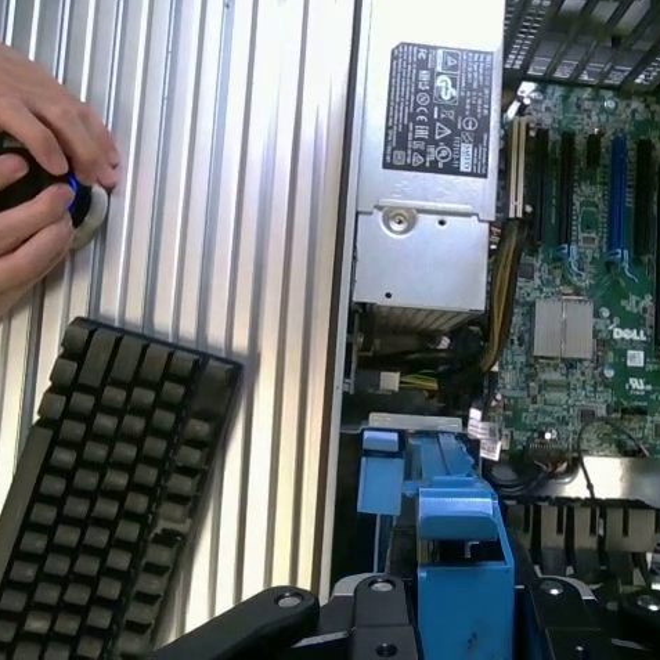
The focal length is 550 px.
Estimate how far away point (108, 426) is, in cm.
36.4
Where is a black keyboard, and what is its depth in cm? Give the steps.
Location: (94, 529)
Edge pixels: (14, 479), (186, 539)
Apparent size = √((186 - 14)² + (539 - 479)²) = 182 px
Actual size ≈ 11.8 cm
Depth = focal length · actual size / apparent size = 550 · 11.8 / 182 = 35.7 cm
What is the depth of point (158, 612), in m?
0.36
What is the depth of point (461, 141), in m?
0.26
